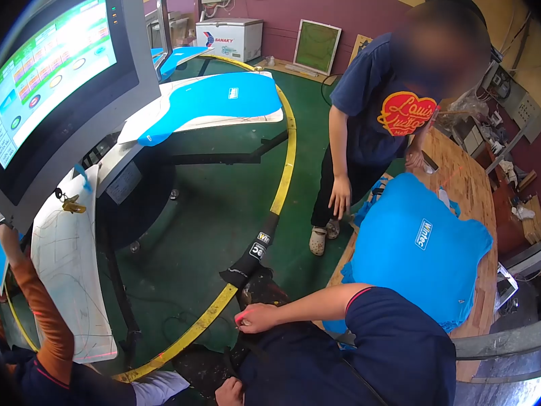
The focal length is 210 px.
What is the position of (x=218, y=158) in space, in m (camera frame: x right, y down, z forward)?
(-0.332, -0.278, 1.260)

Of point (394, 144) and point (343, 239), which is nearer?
point (394, 144)

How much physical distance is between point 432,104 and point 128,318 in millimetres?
1589

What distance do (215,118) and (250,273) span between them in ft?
2.165

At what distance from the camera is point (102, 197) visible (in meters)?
1.063

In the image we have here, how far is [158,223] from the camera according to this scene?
1.441 metres

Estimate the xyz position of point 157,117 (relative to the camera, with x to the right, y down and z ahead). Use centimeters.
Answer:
(-59.8, -45.0, 90.5)

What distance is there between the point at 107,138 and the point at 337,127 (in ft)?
6.029

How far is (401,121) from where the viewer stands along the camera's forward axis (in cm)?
56.3

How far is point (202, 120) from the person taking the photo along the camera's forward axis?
83.9 centimetres

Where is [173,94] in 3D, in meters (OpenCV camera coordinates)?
(-0.591, -0.653, 1.029)

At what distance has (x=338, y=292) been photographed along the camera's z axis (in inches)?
15.92

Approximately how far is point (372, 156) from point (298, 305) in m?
0.653

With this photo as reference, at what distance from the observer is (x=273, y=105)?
945 mm

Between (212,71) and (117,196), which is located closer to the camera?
(117,196)

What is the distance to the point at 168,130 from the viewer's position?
0.837m

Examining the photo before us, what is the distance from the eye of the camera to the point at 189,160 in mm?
1223

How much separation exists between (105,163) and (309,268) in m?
1.426

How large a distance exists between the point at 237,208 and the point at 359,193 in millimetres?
899

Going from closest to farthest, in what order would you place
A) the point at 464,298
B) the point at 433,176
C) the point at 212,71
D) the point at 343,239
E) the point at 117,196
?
the point at 464,298 < the point at 433,176 < the point at 117,196 < the point at 343,239 < the point at 212,71

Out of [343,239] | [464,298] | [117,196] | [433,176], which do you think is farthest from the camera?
[343,239]

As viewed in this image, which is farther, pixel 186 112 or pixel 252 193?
pixel 252 193

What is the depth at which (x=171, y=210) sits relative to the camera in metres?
1.505
